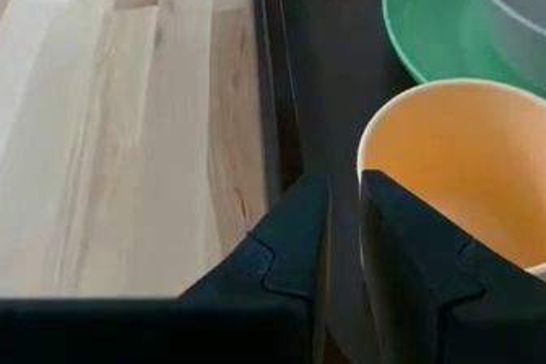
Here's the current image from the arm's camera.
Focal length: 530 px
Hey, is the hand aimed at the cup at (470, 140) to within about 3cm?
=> no
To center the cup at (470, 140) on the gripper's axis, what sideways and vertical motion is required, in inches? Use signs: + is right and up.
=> [2.5, -1.5]
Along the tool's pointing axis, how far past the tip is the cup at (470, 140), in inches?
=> 4.7
